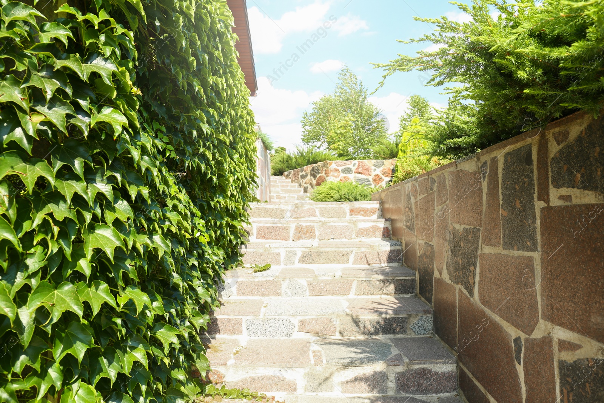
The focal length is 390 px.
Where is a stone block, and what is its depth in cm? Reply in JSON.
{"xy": [518, 201], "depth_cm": 173.6}
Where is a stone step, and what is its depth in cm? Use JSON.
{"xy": [335, 367], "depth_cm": 221.1}
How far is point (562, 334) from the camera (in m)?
1.54
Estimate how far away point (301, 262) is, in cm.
311.2
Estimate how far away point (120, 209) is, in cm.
148.6
